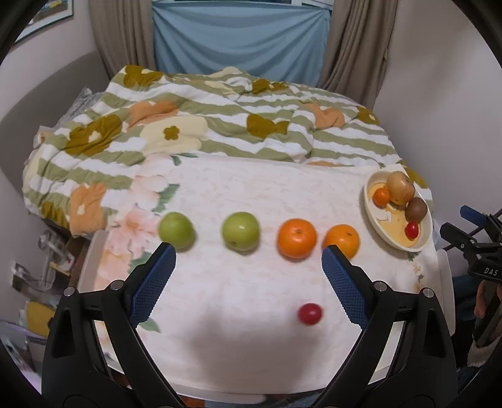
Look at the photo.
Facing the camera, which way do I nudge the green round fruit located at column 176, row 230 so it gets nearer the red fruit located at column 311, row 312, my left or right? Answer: left
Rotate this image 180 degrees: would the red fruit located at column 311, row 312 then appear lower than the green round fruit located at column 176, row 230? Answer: no
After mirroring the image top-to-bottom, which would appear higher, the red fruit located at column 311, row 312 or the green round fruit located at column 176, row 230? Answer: the red fruit
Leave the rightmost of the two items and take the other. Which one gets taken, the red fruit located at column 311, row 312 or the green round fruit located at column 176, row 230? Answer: the green round fruit
